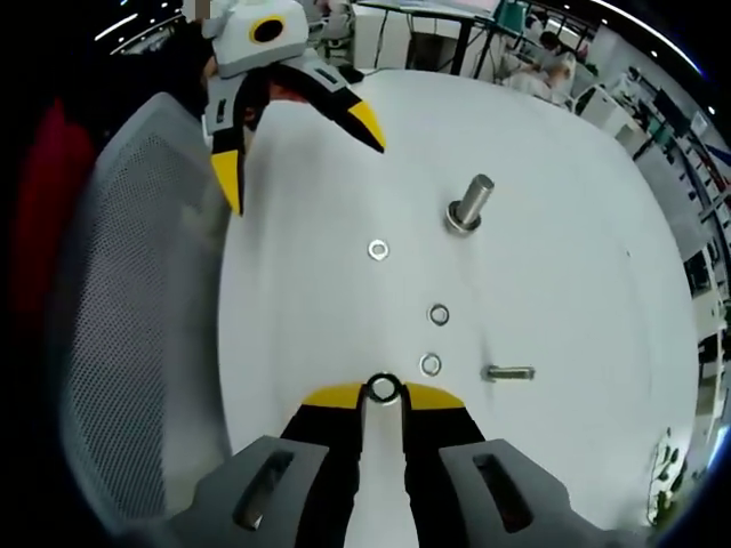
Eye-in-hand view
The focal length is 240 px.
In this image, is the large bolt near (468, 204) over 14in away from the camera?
no
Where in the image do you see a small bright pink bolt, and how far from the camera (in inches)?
no small bright pink bolt in view
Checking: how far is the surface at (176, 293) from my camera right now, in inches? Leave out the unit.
7.0
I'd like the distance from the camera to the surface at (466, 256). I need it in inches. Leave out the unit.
8.6
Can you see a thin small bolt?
yes
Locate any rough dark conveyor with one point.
rough dark conveyor not found
